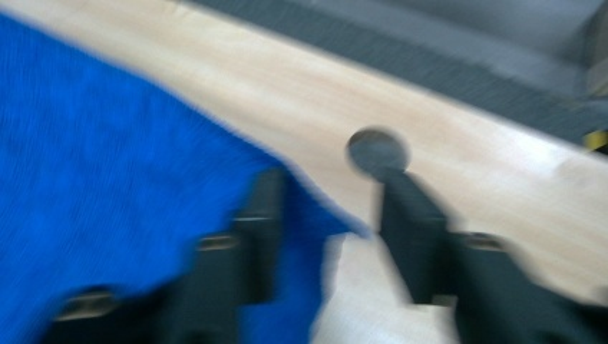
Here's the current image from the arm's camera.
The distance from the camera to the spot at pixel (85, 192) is 0.206 m.
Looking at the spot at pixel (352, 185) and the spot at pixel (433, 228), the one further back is the spot at pixel (352, 185).
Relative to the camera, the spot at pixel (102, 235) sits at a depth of 0.198 m.
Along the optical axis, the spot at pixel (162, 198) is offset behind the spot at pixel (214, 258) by 0.139 m.
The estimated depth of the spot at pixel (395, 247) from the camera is 0.083 m.
